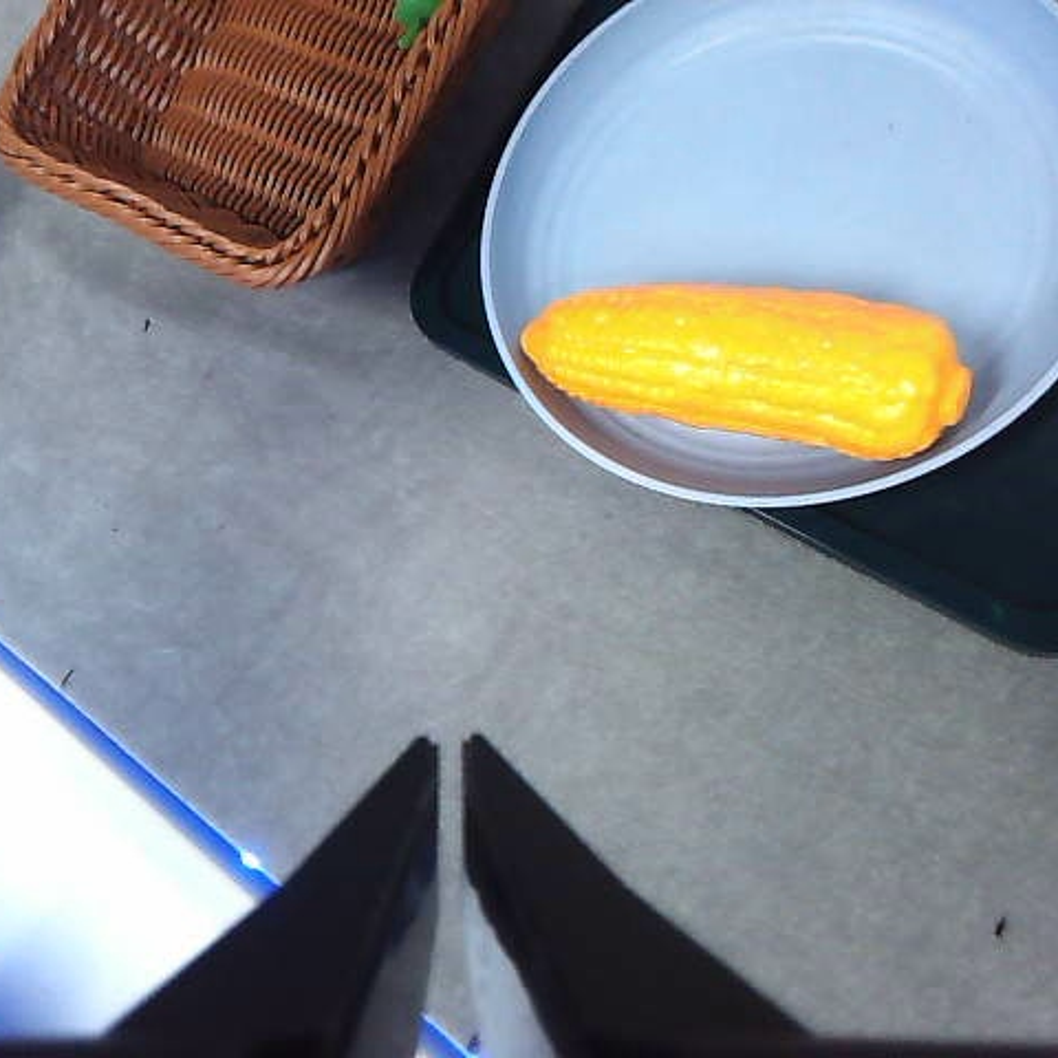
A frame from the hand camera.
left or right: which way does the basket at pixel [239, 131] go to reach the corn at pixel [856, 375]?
Right
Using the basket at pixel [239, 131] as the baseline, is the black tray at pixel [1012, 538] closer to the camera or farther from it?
Closer
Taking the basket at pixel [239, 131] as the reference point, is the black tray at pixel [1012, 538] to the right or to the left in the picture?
Right
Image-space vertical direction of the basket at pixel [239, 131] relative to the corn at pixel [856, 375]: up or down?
Up
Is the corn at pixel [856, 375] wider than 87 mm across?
No
